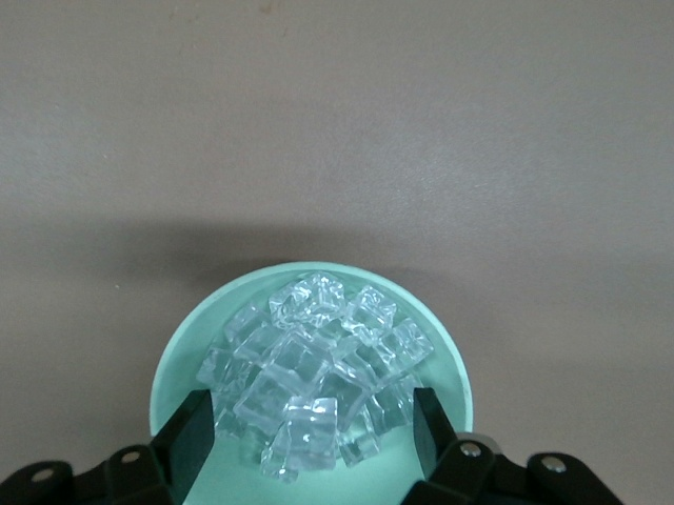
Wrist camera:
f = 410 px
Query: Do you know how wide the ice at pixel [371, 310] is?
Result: It's about 2.0 cm across.
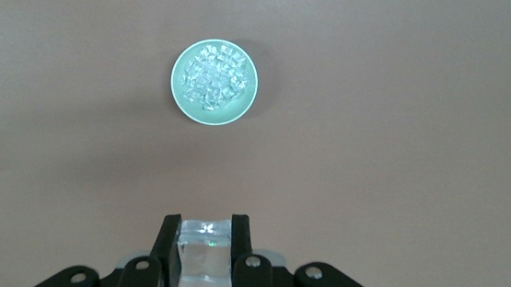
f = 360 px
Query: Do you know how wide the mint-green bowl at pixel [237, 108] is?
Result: It's about 13.5 cm across.
